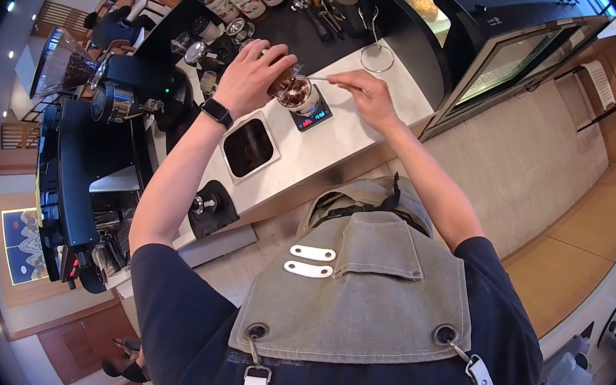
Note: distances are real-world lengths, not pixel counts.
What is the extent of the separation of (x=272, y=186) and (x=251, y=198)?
73 millimetres

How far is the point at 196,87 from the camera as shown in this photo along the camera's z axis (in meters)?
0.708

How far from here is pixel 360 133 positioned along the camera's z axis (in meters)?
0.539

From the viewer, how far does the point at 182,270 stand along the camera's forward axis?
266 mm

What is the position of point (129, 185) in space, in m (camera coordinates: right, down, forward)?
(-0.582, -0.024, 0.586)

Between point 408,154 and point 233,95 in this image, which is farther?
point 408,154

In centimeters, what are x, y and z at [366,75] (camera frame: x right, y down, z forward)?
(10.1, -20.6, 36.0)

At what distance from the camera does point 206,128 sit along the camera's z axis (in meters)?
0.319

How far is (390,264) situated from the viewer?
0.852 feet

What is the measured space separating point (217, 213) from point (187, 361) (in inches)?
21.78

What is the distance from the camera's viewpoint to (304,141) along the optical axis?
1.936 ft

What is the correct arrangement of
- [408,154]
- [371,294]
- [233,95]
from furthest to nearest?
[408,154] → [233,95] → [371,294]

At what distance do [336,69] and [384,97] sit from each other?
0.261m

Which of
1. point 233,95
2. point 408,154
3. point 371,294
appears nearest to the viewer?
point 371,294

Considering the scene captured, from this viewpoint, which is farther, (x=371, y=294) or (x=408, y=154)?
(x=408, y=154)

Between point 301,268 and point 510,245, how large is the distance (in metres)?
1.631

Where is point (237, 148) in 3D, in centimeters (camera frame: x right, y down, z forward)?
(-24.7, -15.4, 77.6)

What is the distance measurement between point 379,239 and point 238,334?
22.8 centimetres

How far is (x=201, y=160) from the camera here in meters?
0.329

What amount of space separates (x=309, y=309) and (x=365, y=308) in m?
0.059

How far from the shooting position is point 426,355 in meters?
0.147

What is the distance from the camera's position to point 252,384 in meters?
0.148
